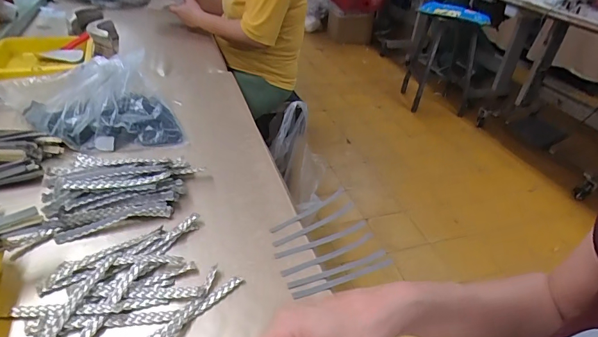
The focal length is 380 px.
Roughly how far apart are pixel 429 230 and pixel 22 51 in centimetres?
150.0

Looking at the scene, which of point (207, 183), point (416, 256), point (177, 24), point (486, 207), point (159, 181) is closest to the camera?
point (159, 181)

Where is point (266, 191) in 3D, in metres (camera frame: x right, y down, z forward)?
(-0.049, 0.035, 0.582)

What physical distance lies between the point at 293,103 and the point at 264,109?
0.418ft

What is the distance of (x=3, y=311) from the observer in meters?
0.395

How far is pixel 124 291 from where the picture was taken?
41.4 cm

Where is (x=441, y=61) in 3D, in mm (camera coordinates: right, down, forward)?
(961, -720, 2516)

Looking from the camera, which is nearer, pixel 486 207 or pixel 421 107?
pixel 486 207

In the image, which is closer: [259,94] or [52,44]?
[52,44]

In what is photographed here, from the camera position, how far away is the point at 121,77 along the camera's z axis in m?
0.671

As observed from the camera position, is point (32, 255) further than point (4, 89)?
No

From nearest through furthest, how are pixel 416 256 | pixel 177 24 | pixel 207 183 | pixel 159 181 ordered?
pixel 159 181, pixel 207 183, pixel 177 24, pixel 416 256

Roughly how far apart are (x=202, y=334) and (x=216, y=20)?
0.962 m

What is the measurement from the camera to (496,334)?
1.027 feet

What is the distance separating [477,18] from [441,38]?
355mm

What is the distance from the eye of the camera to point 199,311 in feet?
1.357

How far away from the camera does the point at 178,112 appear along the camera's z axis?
72.6cm

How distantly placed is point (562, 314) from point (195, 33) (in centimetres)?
116.1

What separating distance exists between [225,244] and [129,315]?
134mm

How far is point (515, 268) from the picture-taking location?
1.535m

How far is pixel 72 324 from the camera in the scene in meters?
0.386

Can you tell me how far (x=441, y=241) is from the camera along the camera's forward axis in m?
1.485

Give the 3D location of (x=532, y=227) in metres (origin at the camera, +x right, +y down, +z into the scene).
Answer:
(1.022, 0.258, 1.644)
